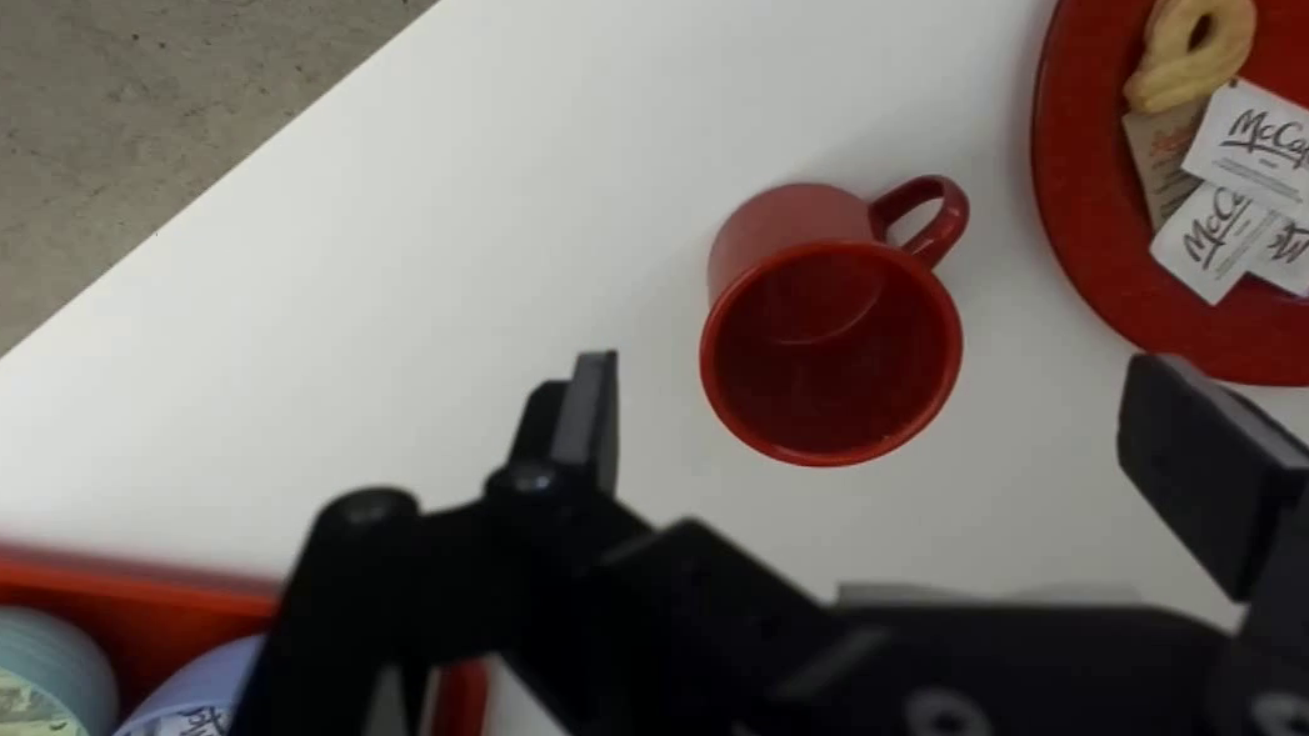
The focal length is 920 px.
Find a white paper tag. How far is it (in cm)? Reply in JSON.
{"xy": [1267, 146], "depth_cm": 34.8}
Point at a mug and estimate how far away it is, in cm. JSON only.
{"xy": [833, 338], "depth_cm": 39.7}
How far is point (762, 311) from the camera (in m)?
0.39
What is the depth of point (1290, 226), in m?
0.36
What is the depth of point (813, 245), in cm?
30.0
